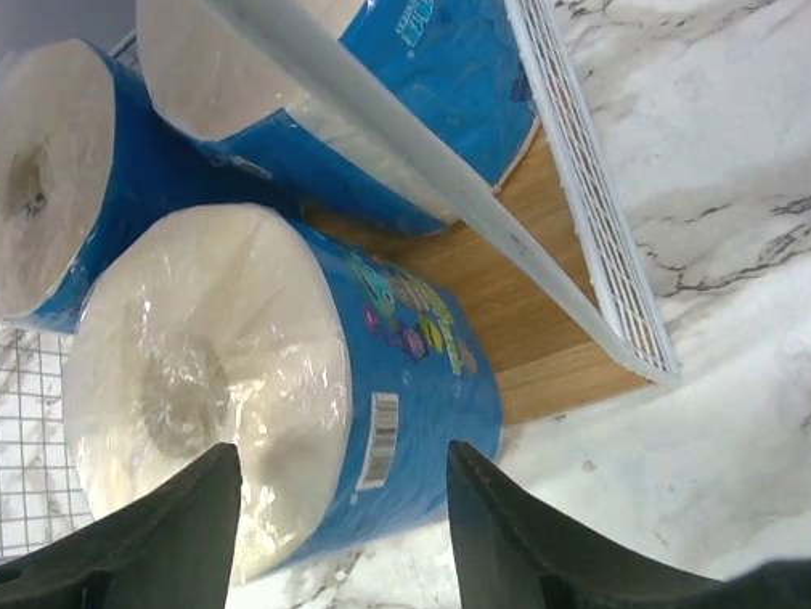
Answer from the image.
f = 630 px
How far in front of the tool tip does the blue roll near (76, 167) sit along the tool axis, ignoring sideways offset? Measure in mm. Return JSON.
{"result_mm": 114}
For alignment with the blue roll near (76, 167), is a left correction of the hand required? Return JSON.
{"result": true}
